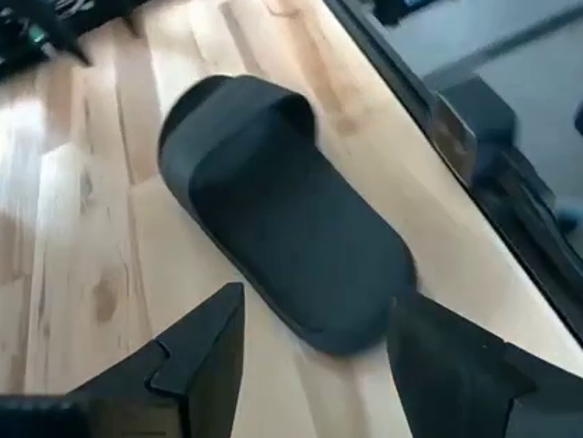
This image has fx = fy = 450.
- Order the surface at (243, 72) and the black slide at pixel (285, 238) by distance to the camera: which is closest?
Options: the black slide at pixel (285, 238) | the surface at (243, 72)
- the black slide at pixel (285, 238)
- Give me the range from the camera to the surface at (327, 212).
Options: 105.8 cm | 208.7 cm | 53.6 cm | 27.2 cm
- 27.2 cm
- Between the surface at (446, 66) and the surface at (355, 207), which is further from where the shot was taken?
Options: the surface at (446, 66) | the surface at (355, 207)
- the surface at (446, 66)
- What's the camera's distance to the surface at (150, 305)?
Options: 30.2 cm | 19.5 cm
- 30.2 cm
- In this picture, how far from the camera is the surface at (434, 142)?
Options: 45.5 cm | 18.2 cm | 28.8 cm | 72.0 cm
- 28.8 cm
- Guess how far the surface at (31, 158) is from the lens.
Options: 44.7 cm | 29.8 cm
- 44.7 cm
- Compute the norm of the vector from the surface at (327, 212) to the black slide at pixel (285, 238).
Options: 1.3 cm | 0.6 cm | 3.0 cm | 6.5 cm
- 3.0 cm
